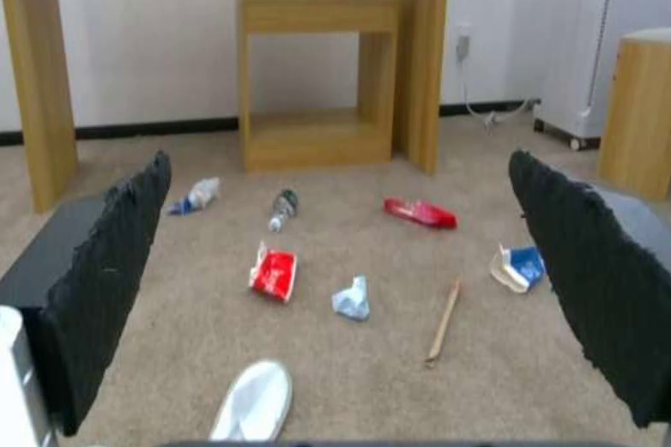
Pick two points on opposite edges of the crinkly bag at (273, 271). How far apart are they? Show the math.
Physical size ≈ 9.6 cm
Edge pixels: (255, 265), (294, 280)
Size in pixels = √((294 − 255)² + (280 − 265)²) = 42 px
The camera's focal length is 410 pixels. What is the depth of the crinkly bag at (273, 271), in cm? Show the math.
Distance from the camera = focal length × physical size ÷ size in pixels = 410 × 9.6 ÷ 42 = 93.7 cm
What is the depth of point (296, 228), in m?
1.220
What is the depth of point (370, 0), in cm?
153.7
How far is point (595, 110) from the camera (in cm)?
176.2
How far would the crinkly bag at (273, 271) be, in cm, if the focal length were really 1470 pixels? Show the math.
Distance from the camera = focal length × physical size ÷ size in pixels = 1470 × 9.6 ÷ 42 = 336.0 cm
